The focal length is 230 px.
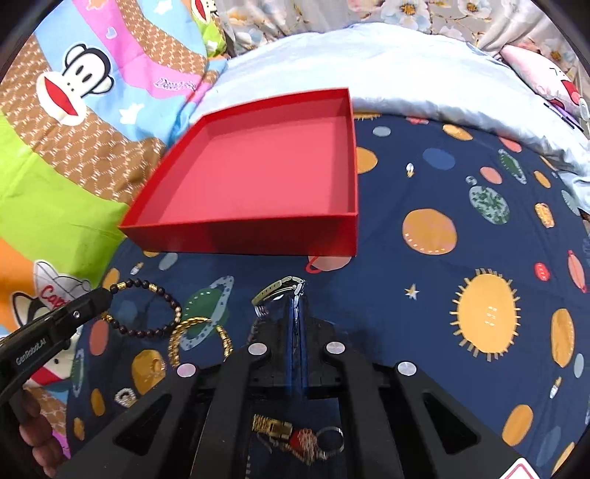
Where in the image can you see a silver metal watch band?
(277,289)

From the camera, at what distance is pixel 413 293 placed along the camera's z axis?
5.81 inches

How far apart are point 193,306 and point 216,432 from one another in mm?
155

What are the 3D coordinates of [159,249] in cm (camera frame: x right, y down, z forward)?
(-15.2, 0.1, 22.1)

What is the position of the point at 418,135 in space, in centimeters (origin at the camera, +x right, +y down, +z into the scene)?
(16.2, -14.9, 24.4)

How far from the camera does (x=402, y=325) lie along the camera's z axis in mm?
138

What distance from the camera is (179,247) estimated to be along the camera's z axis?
206mm

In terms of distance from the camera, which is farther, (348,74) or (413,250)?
(348,74)

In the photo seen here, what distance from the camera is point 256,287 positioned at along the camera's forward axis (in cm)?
17.8

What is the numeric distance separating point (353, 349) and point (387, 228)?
129mm

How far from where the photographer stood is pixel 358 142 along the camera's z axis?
0.256 metres

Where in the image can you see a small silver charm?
(125, 397)

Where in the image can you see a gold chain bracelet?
(199,331)

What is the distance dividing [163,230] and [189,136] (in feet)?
0.648

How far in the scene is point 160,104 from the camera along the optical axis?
34.4 cm

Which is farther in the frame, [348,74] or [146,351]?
[348,74]

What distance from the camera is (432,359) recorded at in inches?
4.73

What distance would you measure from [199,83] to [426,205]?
0.555 meters

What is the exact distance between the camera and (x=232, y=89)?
0.382m

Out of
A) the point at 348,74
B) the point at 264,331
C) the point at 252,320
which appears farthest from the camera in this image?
the point at 348,74
